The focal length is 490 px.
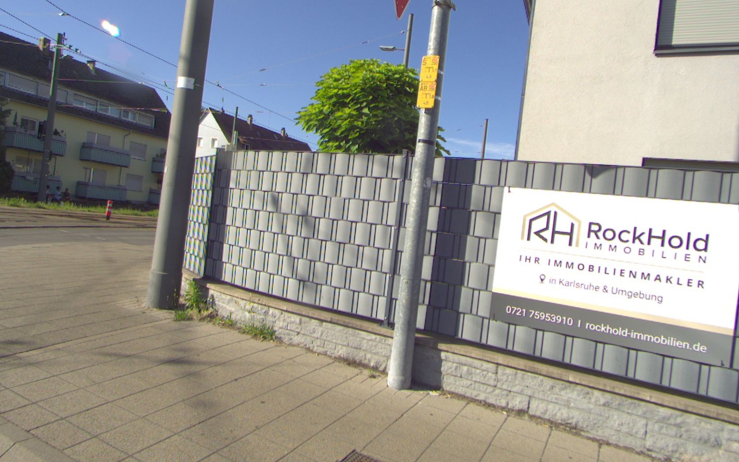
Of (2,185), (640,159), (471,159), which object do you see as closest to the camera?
(471,159)

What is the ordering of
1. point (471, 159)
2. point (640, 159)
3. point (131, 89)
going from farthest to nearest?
point (131, 89), point (640, 159), point (471, 159)

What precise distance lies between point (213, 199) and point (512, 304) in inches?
140

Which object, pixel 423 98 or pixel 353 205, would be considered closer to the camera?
pixel 423 98

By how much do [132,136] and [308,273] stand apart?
42.7 m

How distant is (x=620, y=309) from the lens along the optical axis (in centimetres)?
352

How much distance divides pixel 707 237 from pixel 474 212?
1.53 metres

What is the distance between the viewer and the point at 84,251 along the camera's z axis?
9.26 metres

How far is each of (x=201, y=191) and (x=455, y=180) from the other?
345 centimetres

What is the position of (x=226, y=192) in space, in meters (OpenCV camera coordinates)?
(-1.61, -0.42, 5.39)

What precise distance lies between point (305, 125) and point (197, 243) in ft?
7.41

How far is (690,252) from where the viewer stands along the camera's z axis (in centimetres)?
337

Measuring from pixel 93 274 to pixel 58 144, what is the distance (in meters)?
33.5

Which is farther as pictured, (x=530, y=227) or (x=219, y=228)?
(x=219, y=228)

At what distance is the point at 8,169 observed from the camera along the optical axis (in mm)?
27985

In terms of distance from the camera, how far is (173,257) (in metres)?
5.27

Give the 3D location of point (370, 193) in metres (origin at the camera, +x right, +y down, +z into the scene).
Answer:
(0.00, -0.33, 4.36)

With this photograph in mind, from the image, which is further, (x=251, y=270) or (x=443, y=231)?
(x=251, y=270)

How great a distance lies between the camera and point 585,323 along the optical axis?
11.8ft

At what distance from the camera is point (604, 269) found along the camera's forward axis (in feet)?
11.7

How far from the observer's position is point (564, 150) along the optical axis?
7.98m

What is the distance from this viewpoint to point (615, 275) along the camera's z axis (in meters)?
3.54

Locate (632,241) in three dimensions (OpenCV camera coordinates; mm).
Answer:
(1818, 69, 3485)
